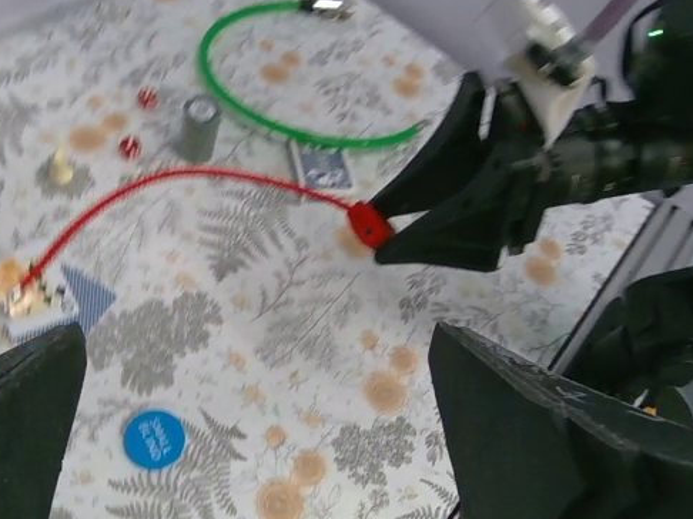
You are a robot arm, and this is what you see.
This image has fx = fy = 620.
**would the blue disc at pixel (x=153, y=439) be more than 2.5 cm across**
Yes.

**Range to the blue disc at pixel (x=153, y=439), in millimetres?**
510

